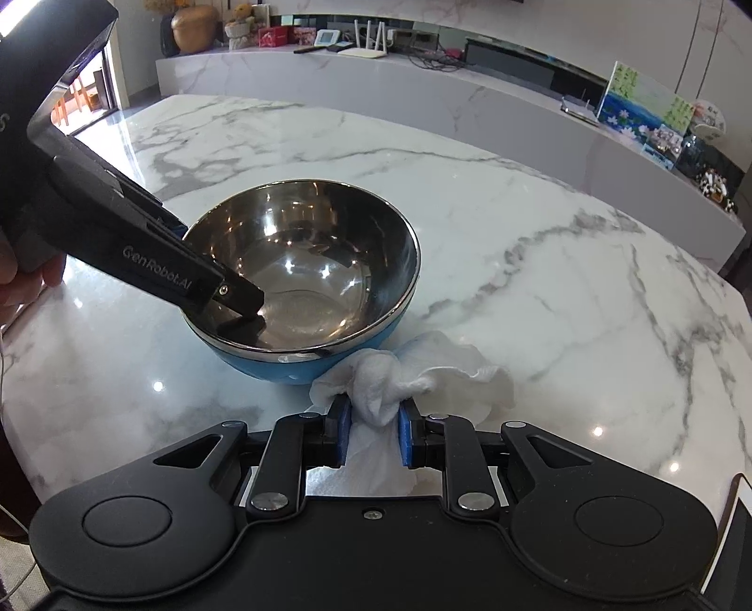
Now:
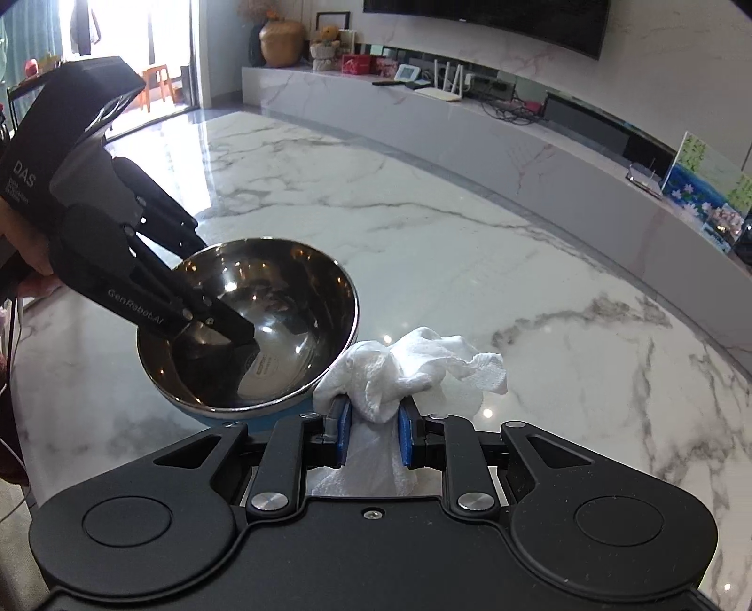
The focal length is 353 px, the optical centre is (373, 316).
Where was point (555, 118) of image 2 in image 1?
[479, 62]
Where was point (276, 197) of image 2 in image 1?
[248, 161]
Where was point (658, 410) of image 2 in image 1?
[655, 302]
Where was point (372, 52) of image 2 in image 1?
[284, 23]
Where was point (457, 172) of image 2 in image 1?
hidden
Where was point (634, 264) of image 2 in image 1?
[580, 189]
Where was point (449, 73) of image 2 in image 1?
[370, 31]
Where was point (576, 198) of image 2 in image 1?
[514, 134]
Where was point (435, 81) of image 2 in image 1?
[357, 41]
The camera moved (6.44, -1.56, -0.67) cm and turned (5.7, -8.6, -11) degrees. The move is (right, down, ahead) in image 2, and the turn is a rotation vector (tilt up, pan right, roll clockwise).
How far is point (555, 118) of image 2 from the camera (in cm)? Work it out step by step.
Same point in image 1: (479, 62)
Lens distortion: too large to triangulate
Estimated depth ≈ 123.0 cm
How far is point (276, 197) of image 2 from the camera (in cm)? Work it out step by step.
Same point in image 1: (248, 161)
Lens distortion: too large to triangulate
Estimated depth ≈ 40.8 cm
